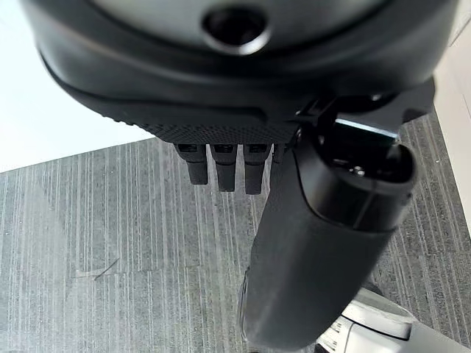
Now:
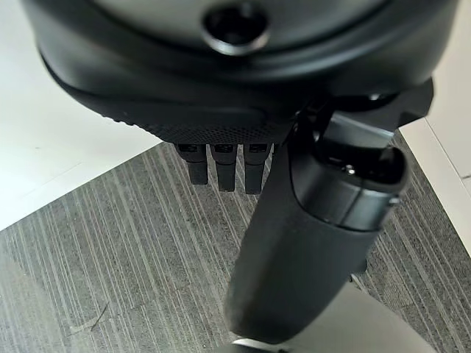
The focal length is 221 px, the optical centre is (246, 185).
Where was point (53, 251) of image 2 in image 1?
[82, 195]
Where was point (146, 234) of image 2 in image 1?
[172, 206]
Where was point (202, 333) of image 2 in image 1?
[197, 316]
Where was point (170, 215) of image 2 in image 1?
[200, 195]
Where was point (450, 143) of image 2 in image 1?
out of view
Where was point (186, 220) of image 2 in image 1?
[214, 204]
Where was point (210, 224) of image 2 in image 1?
[234, 215]
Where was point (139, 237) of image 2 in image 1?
[165, 207]
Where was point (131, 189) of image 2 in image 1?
[171, 160]
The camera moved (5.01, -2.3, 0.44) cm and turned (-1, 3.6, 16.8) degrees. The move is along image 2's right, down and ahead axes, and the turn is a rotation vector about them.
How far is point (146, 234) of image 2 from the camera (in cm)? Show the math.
Same point in image 1: (172, 206)
Lens distortion: small
Without the rotation = (172, 206) rotated by (1, -3.6, -16.8) degrees = (166, 226)
Parallax in x = 166 - 146 = 20 px
Pixels from centre = 166 - 246 = -80 px
Depth = (focal length * move right - pixels from centre * move ahead) / parallax = (221 * 5.01 - (-80) * 0.44) / 20 = (1107.21 - (-35.2)) / 20 = 1142.41 / 20 = 57.1 cm
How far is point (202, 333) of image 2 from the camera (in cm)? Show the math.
Same point in image 1: (197, 316)
Lens distortion: small
Without the rotation = (197, 316) rotated by (1, -3.6, -16.8) degrees = (223, 323)
Parallax in x = 223 - 202 = 21 px
Pixels from centre = 223 - 246 = -23 px
Depth = (focal length * move right - pixels from centre * move ahead) / parallax = (221 * 5.01 - (-23) * 0.44) / 21 = (1107.21 - (-10.12)) / 21 = 1117.33 / 21 = 53.2 cm
